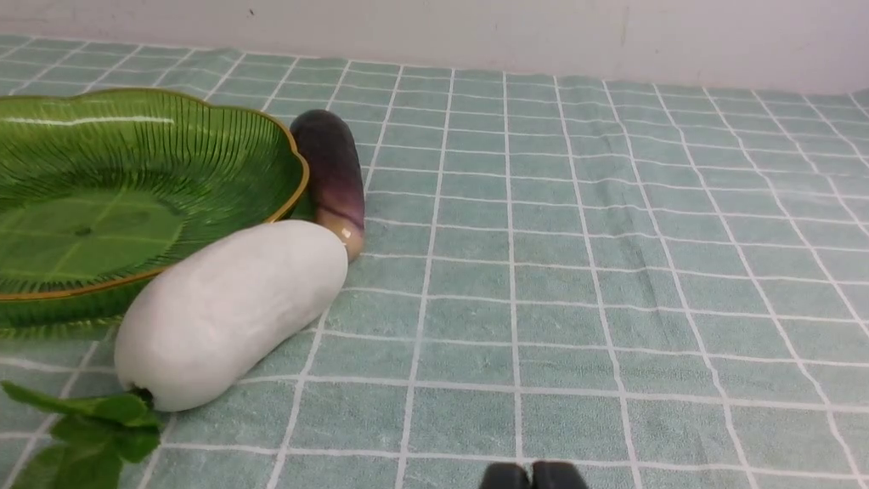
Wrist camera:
1. check: width of the radish < 3 cm?
no
2. How far is the radish from where the picture was taken in cm? Digits only.
31.2
